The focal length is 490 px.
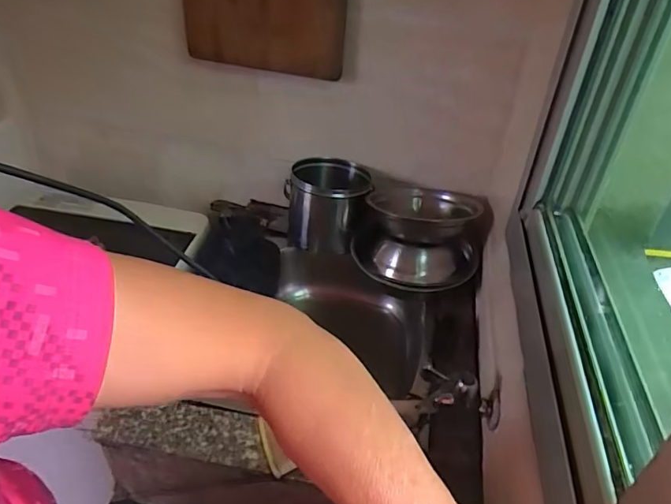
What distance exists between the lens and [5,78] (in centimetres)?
103.5

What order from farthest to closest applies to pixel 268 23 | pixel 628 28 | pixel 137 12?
pixel 268 23 > pixel 137 12 > pixel 628 28

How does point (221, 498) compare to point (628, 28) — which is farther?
point (221, 498)

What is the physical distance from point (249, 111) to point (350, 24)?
26.2 cm

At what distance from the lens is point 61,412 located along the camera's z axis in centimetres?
21.4

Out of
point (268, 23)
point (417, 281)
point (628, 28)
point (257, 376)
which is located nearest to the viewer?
point (257, 376)

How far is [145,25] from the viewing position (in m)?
0.920

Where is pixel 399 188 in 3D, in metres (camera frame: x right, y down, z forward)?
(0.129, -0.129, 0.980)

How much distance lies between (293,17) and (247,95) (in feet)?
0.628

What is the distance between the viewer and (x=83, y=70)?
1026 millimetres

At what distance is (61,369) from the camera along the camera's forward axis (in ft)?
0.671

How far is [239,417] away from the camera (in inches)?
26.23

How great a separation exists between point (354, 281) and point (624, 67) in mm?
606

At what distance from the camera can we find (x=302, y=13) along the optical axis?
38.05 inches

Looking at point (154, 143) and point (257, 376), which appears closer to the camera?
point (257, 376)

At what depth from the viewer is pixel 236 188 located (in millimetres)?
1096

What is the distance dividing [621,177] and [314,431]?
22.25 inches

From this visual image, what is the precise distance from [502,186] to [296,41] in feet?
1.721

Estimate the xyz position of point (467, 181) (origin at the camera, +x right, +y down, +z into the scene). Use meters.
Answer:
(0.274, -0.147, 1.004)

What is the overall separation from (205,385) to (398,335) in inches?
29.37

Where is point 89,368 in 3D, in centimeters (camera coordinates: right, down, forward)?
(-10.4, 4.9, 21.1)

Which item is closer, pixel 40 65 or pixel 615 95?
pixel 615 95

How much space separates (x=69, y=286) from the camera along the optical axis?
0.689ft
